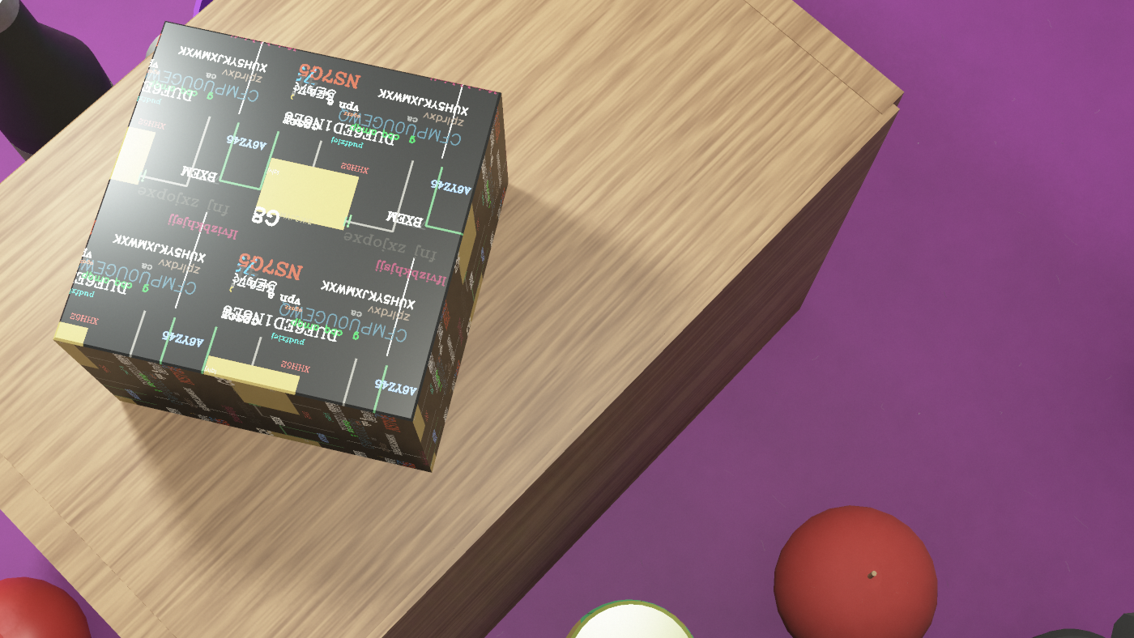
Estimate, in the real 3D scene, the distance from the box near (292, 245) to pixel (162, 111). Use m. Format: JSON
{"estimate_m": 0.069}
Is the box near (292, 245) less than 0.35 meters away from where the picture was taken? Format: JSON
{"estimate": false}
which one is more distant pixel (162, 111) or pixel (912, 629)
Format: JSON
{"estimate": "pixel (912, 629)"}
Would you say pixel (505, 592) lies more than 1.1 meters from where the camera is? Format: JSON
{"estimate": false}
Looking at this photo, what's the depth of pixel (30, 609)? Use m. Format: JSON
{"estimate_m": 0.750}
